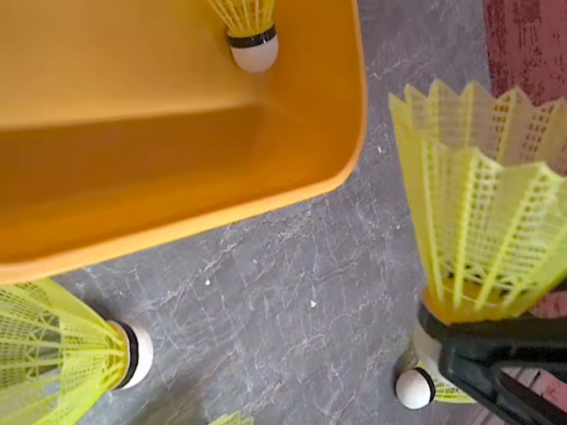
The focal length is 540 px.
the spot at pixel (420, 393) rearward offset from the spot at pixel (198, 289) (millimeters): 143
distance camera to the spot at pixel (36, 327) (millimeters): 217
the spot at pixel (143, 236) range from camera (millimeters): 181
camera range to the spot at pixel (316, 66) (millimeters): 305
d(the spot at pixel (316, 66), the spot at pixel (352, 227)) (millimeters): 135
